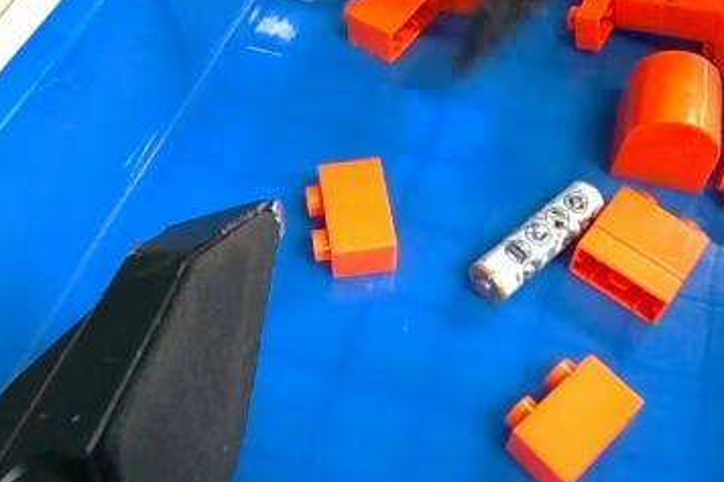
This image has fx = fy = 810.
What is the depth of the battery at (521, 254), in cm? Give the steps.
Real span ≈ 4.6 cm
Opposite edges: (478, 291), (597, 189)
Span in pixels = √((597 - 478)² + (291 - 189)²) = 157 px
Depth = focal length · real span / span in pixels = 810 · 4.6 / 157 = 23.7 cm
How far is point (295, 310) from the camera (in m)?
0.22
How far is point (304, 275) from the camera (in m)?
0.22
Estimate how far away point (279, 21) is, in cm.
27.7
